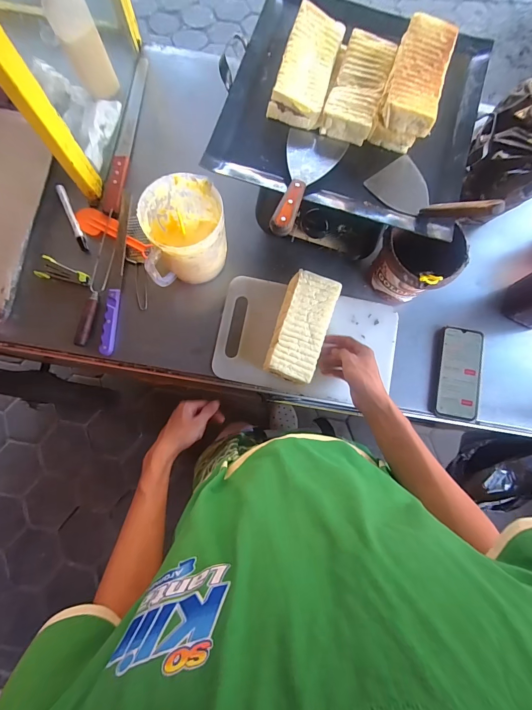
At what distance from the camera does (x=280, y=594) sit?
0.205 meters

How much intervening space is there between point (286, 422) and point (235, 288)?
0.808 m

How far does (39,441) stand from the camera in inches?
51.02

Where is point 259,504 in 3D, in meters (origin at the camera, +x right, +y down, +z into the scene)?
(-0.006, 0.140, 0.315)

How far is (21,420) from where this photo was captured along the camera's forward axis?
4.494 feet

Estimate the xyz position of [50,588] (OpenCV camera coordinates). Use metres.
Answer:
(-0.787, 0.853, 1.224)

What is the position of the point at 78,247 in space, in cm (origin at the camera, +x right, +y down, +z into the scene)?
(-35.7, -20.5, 63.8)

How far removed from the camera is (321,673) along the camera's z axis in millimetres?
165

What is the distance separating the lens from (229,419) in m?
1.354

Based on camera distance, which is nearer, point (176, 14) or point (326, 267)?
point (326, 267)

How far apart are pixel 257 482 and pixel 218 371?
0.904 feet

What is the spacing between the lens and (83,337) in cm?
59.3

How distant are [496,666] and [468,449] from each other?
0.779 metres

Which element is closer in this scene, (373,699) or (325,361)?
(373,699)

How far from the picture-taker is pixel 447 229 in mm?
505

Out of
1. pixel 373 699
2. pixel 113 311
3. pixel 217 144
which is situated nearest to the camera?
pixel 373 699

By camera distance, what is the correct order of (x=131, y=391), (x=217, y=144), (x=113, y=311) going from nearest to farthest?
(x=217, y=144) < (x=113, y=311) < (x=131, y=391)

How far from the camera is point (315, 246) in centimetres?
63.5

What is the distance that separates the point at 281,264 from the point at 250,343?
17.0cm

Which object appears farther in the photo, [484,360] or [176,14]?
[176,14]

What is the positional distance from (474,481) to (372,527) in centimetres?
70.1

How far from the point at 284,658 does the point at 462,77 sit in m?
0.814

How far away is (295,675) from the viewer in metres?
0.166
